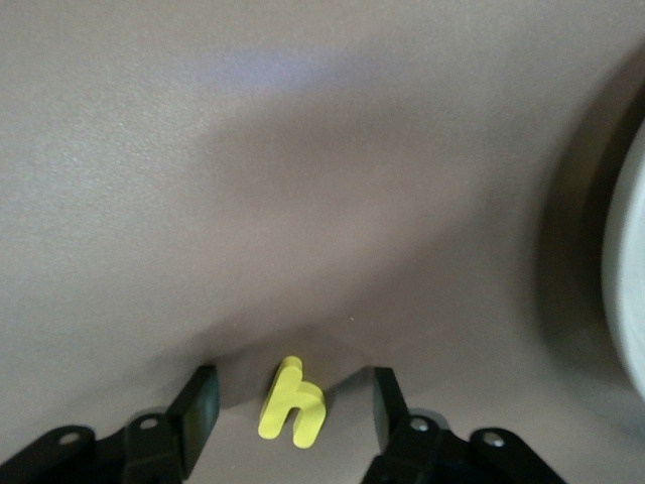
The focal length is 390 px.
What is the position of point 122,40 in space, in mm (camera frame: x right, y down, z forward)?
(-63, -63, 121)

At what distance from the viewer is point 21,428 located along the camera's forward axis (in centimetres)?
15.0

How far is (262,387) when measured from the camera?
153 mm

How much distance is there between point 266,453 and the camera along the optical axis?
16.1 cm

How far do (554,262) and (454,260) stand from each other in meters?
0.040

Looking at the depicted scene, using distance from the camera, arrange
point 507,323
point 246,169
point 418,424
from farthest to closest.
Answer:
1. point 507,323
2. point 246,169
3. point 418,424

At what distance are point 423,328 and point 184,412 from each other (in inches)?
3.54

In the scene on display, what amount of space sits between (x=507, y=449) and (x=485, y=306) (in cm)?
6.1

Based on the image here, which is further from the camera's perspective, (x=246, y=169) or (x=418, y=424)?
(x=246, y=169)

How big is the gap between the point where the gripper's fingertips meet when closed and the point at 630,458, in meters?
0.152

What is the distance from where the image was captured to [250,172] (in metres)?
0.133

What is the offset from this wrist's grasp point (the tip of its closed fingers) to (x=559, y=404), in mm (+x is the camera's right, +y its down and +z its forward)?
(111, 9, 1)

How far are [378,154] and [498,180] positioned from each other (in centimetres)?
4.5

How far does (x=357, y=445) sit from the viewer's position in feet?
0.535

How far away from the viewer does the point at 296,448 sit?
161mm

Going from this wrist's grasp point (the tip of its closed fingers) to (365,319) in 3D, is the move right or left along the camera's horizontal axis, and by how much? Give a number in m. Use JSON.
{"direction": "right", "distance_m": 0.026}

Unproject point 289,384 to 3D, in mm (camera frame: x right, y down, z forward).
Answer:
(-13, 53, 146)

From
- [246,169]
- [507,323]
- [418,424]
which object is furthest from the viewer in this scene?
[507,323]

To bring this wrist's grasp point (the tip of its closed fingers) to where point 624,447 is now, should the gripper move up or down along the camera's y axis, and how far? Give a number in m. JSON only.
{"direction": "down", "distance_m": 0.031}

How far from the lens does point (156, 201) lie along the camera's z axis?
133mm

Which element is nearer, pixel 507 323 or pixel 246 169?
pixel 246 169

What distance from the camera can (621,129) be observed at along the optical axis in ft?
0.450

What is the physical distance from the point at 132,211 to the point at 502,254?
0.134 m

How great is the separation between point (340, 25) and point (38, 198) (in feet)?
0.378

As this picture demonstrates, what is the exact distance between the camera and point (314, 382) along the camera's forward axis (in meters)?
0.154

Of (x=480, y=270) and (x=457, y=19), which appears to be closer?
(x=457, y=19)

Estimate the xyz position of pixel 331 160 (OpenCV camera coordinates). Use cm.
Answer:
(0.2, -2.8, 13.4)
